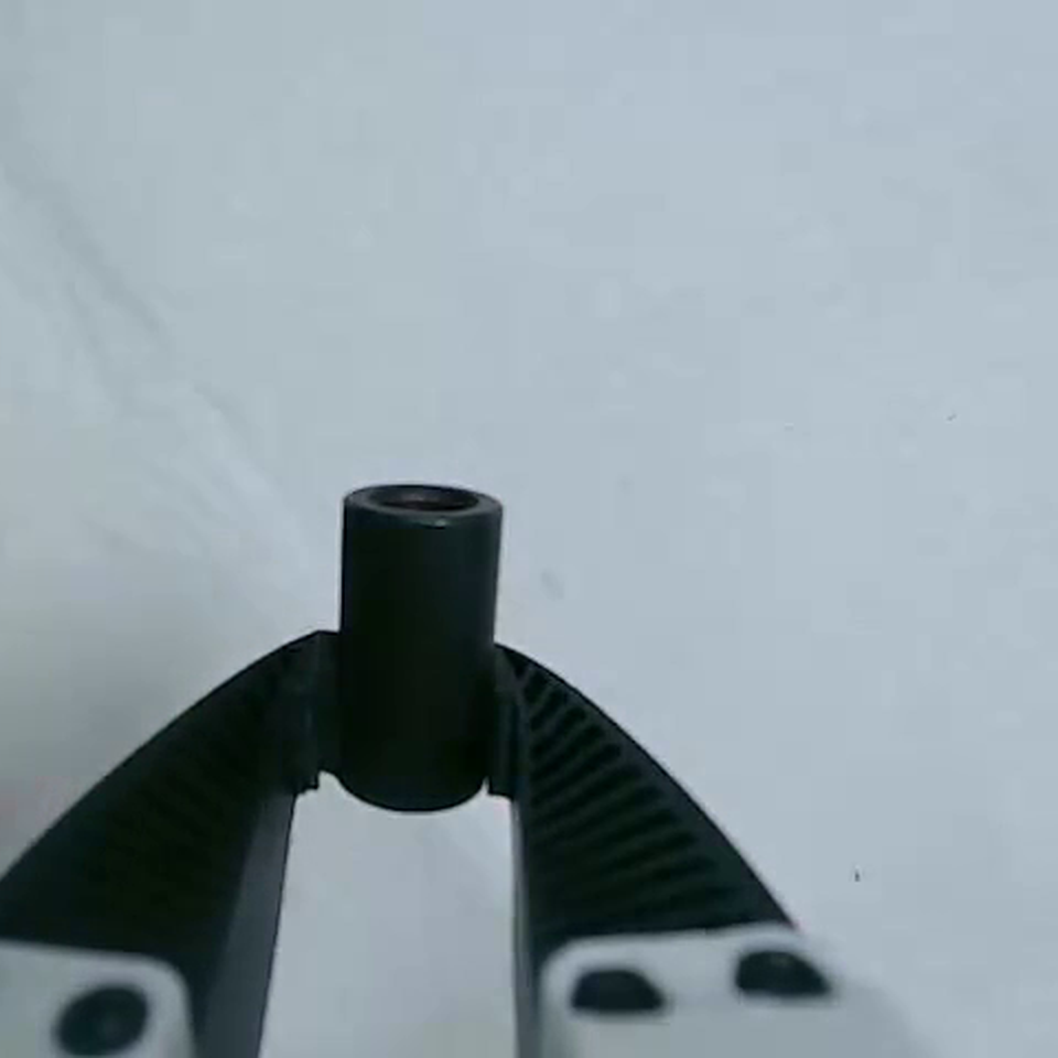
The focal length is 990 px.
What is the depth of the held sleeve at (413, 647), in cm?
13.0
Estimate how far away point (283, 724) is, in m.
0.116
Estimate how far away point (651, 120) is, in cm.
25.7
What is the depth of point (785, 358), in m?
0.246
